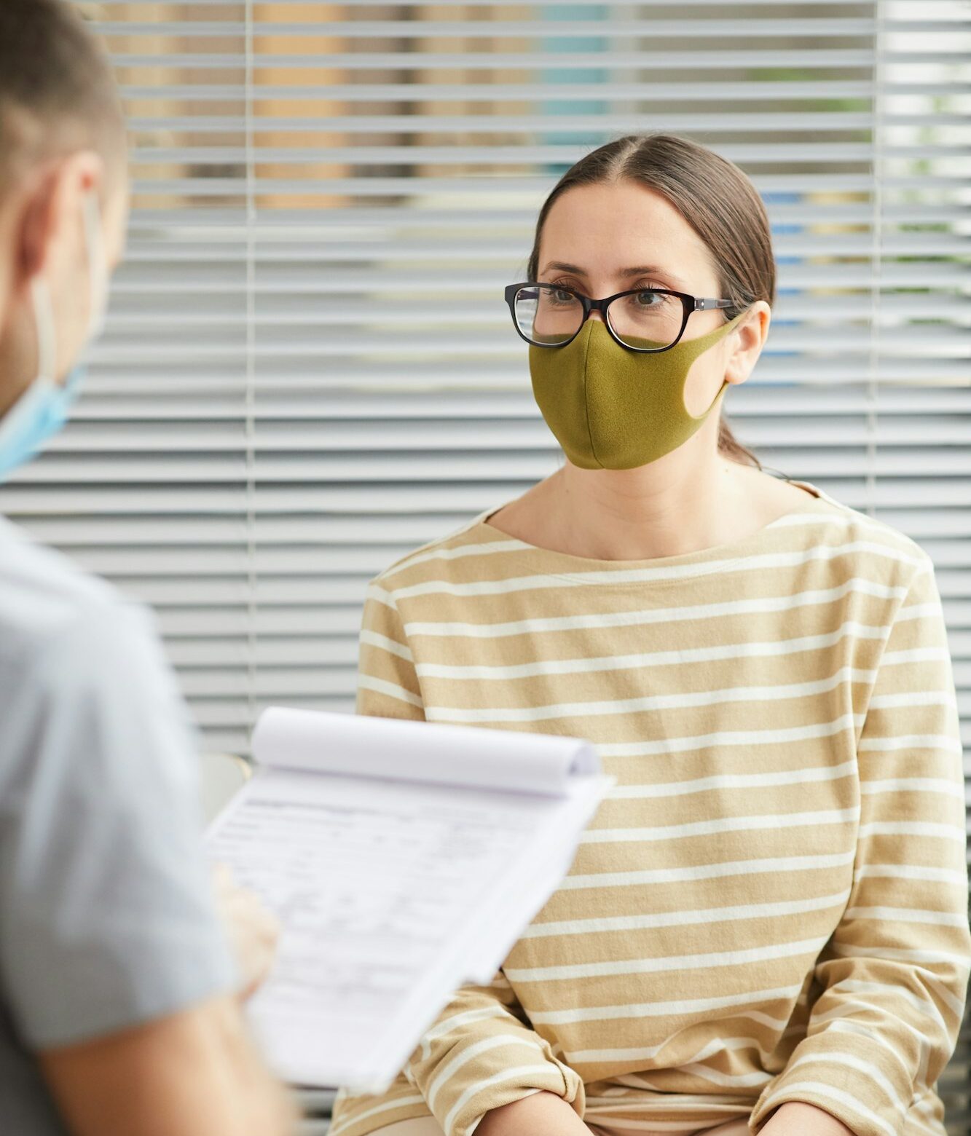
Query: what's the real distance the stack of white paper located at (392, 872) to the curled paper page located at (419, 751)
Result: roughly 0.10m
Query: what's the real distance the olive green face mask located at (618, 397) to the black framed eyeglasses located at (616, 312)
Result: roughly 0.06m
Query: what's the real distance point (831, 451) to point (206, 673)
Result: roughly 0.62m
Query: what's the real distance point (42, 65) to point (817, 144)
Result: roughly 1.00m
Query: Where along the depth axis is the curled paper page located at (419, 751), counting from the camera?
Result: roughly 1.12m
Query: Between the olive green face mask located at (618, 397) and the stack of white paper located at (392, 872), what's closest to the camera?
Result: the stack of white paper
